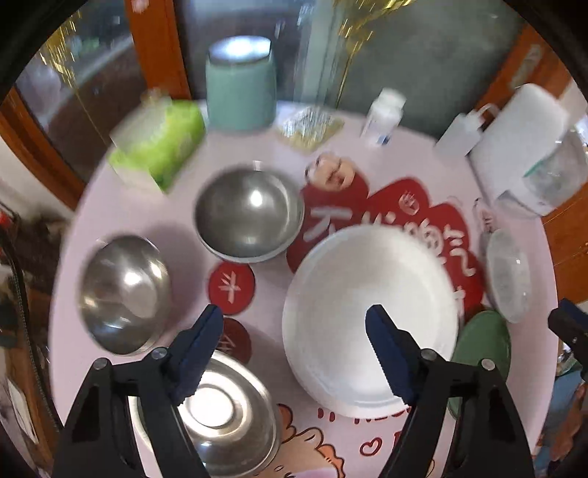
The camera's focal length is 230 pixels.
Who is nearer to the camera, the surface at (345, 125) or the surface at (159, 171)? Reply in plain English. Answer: That would be the surface at (159, 171).
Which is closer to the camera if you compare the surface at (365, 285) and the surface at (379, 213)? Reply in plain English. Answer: The closer one is the surface at (365, 285).
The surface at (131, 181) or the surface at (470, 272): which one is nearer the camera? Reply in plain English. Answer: The surface at (131, 181) is closest.
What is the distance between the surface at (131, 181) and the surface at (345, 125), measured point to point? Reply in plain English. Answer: They're about 35.2 cm apart.
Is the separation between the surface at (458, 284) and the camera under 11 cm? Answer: nope
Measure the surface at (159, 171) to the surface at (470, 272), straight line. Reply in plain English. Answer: Around 48.2 cm.
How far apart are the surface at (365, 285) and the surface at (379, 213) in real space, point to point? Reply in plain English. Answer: Best guess: 10.5 cm.
